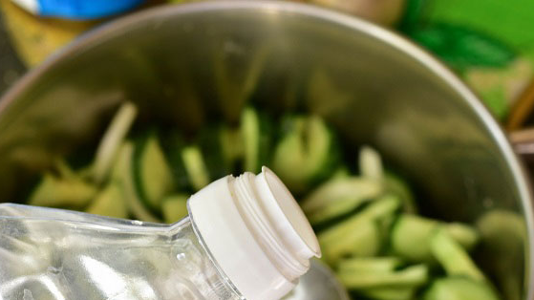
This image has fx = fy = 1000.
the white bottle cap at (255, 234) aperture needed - 3 cm
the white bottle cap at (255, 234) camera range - 24 cm
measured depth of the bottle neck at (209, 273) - 26 cm
